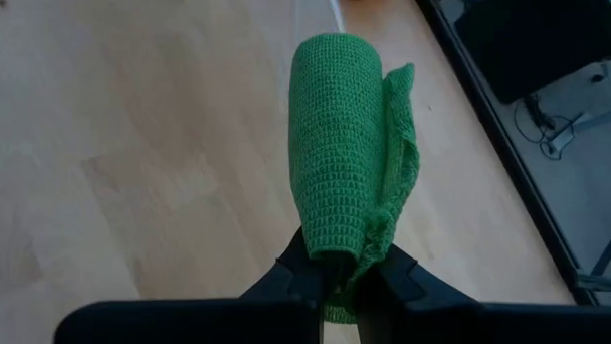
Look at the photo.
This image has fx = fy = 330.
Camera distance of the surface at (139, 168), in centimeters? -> Somewhere near 25.1 cm.
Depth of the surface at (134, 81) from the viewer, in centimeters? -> Depth: 26.8 cm.
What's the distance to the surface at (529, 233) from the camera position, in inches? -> It's about 17.9 in away.
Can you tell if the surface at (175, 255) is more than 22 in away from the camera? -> no
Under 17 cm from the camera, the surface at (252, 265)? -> no
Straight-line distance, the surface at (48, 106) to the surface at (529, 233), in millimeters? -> About 562 mm.
